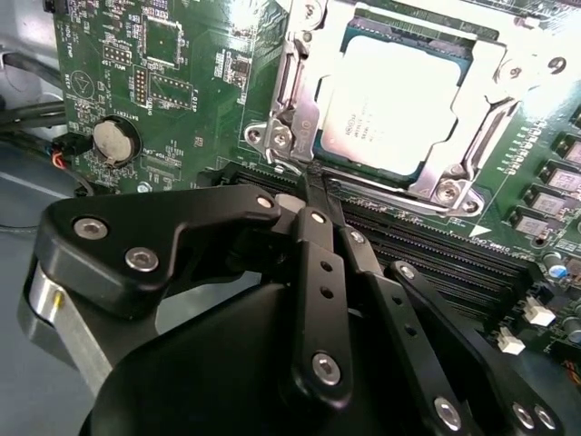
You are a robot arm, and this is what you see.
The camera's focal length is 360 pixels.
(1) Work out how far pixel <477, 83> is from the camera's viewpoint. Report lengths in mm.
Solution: 118
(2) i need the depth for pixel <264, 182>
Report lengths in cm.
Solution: 16.0
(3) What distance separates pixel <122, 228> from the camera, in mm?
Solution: 75
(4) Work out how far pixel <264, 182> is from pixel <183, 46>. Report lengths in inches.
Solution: 2.5
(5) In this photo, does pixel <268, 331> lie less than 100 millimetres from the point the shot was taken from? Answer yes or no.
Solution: yes
